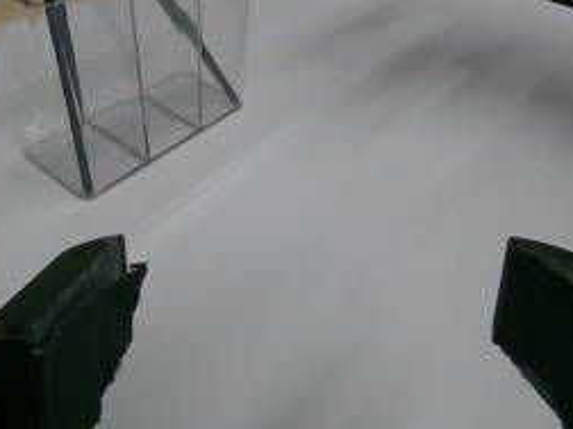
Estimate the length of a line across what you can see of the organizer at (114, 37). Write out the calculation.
Real size ≈ 13.2 cm
Edges: (1, 79), (242, 79)
Size in the image = 242 − 1 = 241 px
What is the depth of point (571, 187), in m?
0.300
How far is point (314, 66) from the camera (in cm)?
36.5
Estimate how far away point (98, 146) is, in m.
0.242
